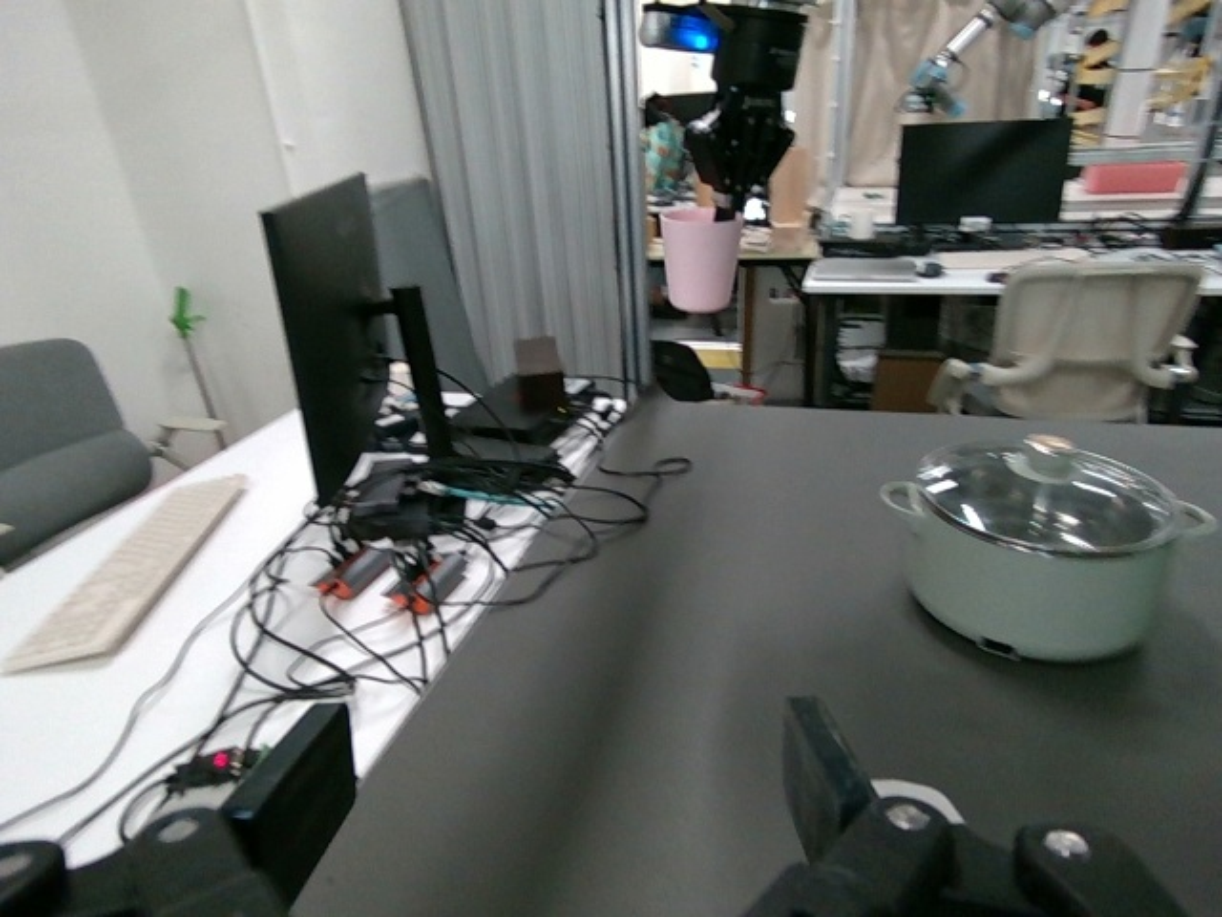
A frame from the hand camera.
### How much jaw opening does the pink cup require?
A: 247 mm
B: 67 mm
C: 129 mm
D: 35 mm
B

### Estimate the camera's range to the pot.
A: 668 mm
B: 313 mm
A

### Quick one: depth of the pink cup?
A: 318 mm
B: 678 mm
B

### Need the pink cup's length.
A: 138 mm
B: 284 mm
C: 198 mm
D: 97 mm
D

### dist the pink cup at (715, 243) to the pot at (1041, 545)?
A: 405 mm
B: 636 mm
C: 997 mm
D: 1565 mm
A

